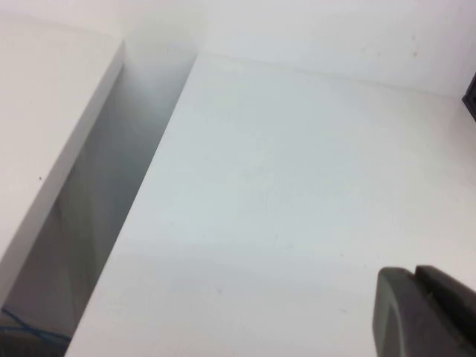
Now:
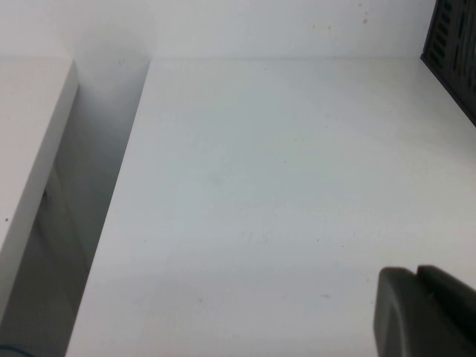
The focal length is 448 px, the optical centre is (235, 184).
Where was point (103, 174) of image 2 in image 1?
[127, 156]
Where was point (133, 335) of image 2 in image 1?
[148, 313]
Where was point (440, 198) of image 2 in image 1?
[466, 239]
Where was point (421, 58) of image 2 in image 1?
[463, 100]
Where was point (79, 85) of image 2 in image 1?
[123, 66]
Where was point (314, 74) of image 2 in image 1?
[355, 96]
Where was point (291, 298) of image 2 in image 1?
[307, 308]
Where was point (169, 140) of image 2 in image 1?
[206, 133]
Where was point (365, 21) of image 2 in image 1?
[415, 54]
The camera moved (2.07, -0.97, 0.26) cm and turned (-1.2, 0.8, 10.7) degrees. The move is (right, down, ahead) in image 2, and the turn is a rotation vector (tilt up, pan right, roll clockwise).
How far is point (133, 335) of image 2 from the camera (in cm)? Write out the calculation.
Same point in image 1: (148, 313)
Lens distortion: small
Corrected for the turn = (148, 313) rotated by (1.2, -0.8, -10.7) degrees = (167, 318)
Disparity in x = 167 - 133 = 34 px
Pixels from centre = 167 - 235 = -68 px
Depth = (focal length * move right - pixels from centre * move ahead) / disparity = (448 * 2.07 - (-68) * 0.26) / 34 = (927.36 - (-17.68)) / 34 = 945.04 / 34 = 27.8 cm
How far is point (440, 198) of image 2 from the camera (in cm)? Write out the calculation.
Same point in image 1: (466, 239)
Lens distortion: small
Corrected for the turn = (466, 239) rotated by (1.2, -0.8, -10.7) degrees = (463, 186)
Disparity in x = 463 - 440 = 23 px
Pixels from centre = 463 - 235 = 228 px
Depth = (focal length * move right - pixels from centre * move ahead) / disparity = (448 * 2.07 - 228 * 0.26) / 23 = (927.36 - 59.28) / 23 = 868.08 / 23 = 37.7 cm
